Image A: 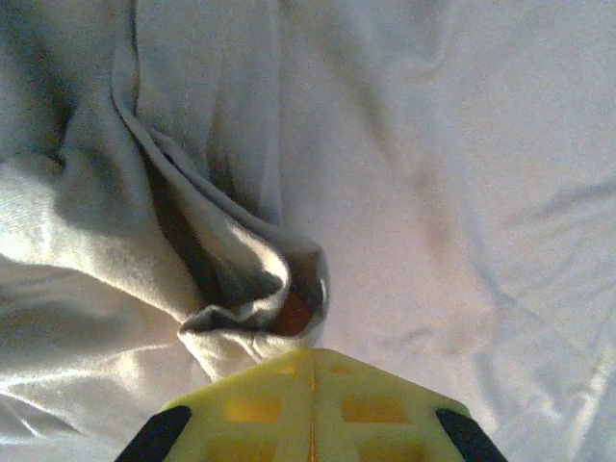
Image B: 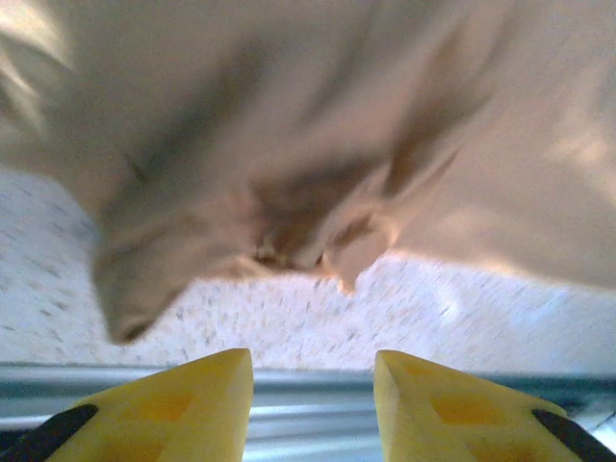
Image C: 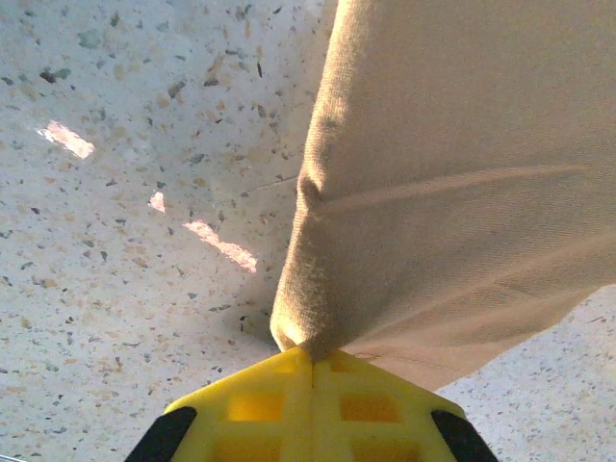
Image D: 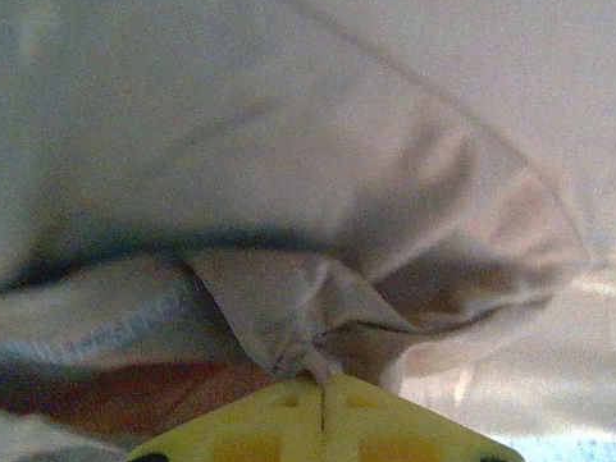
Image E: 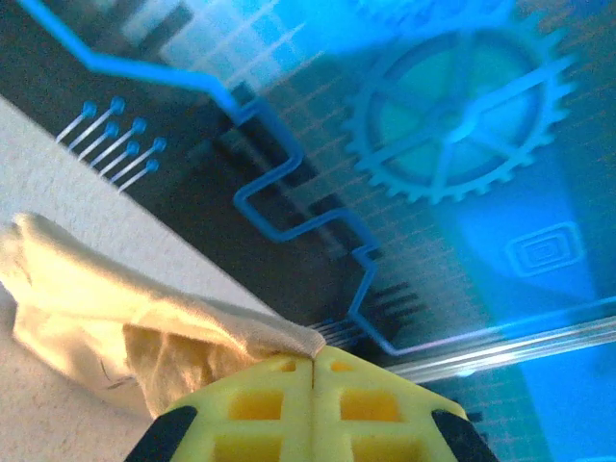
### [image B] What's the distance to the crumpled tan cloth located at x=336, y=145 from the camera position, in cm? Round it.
13 cm.

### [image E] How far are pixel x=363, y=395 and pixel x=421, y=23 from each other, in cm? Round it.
45 cm.

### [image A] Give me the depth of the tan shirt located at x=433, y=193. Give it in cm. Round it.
12 cm.

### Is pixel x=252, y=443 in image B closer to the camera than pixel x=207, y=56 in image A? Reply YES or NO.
NO.

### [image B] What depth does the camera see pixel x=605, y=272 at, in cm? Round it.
27 cm.

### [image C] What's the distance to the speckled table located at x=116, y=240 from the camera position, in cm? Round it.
11 cm.

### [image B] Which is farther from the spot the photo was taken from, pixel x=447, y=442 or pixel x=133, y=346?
Pixel x=133, y=346.

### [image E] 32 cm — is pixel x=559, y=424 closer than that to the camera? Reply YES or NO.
NO.

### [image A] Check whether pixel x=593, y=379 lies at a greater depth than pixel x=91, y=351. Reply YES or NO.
YES.

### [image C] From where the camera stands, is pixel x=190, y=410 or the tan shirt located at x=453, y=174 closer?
Pixel x=190, y=410.

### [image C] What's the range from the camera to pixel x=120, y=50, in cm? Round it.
8 cm.

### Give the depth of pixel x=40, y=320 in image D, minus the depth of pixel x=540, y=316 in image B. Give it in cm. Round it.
-18 cm.

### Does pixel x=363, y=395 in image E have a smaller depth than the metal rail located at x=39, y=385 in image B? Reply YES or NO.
YES.

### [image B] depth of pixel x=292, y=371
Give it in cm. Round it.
22 cm.

